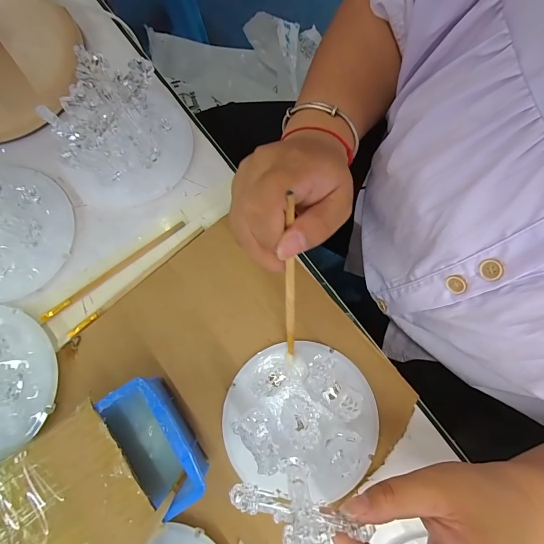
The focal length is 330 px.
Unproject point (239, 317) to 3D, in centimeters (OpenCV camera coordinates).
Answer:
(-3.0, 4.3, 30.7)

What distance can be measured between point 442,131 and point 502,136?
0.035 meters

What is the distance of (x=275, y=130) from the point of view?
18.39 inches

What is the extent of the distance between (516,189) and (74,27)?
1.474 feet

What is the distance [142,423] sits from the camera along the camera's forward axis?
0.270 meters

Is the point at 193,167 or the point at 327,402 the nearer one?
the point at 327,402

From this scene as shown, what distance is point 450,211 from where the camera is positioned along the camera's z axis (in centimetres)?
20.3

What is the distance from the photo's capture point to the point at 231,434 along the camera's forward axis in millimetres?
273

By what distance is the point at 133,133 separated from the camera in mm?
283

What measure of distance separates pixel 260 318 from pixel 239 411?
8.2 cm

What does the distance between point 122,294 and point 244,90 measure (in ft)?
2.485

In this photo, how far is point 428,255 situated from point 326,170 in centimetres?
10.4

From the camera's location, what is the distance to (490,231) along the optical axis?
0.641ft

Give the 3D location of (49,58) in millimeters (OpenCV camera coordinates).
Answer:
(-231, -222, 340)

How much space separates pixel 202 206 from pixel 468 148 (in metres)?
0.231

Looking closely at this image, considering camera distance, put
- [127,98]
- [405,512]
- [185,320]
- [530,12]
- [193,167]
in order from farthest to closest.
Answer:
[193,167] > [185,320] > [127,98] > [405,512] > [530,12]

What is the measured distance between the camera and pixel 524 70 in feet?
0.534

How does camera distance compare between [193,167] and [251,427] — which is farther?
[193,167]

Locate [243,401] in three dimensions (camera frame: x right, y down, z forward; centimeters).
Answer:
(-2.4, 11.1, 28.0)

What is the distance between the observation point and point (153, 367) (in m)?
0.292

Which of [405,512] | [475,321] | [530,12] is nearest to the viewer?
[530,12]

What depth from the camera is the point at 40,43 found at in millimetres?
336

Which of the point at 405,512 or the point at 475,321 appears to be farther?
the point at 475,321
